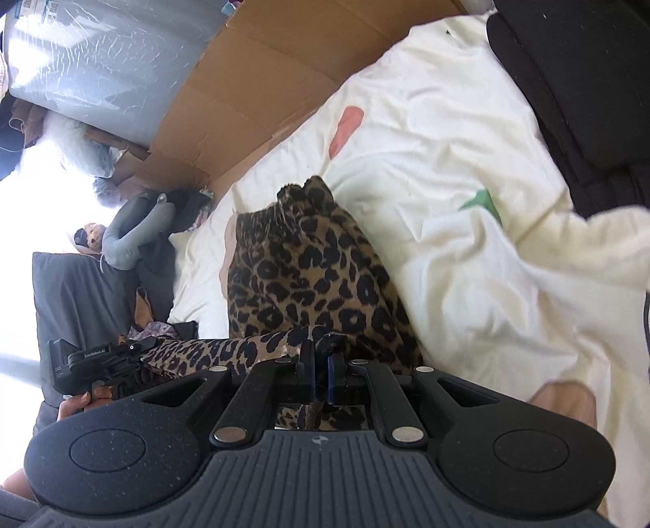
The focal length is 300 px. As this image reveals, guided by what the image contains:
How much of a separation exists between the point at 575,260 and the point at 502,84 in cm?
15.9

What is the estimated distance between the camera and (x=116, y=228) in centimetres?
83.6

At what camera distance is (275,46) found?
0.344 metres

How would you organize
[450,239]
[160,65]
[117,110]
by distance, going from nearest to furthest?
1. [450,239]
2. [160,65]
3. [117,110]

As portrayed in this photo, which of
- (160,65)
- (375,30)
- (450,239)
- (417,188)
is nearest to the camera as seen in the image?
(450,239)

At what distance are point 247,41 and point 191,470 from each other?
0.490 m

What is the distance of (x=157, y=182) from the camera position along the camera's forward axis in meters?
0.851

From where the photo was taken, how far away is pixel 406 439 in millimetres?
55

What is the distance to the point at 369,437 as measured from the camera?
0.186 ft

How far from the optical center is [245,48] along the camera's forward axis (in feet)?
1.144

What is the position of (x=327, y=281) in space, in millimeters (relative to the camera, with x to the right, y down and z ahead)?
(5, 5, 268)

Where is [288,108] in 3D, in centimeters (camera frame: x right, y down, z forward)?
(-6.4, -32.0, 50.6)

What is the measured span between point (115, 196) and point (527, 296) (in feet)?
3.795

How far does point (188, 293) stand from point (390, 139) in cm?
56.1

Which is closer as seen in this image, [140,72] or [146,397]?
[146,397]

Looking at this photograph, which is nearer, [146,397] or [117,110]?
[146,397]

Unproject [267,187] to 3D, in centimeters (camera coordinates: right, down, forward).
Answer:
(-9.3, -15.0, 48.8)

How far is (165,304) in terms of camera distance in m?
0.741

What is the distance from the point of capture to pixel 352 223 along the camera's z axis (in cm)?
27.0

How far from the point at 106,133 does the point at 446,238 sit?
3.144ft

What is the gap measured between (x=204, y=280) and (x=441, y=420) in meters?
0.605

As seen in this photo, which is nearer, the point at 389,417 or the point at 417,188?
the point at 389,417

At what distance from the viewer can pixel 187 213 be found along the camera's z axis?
803 mm
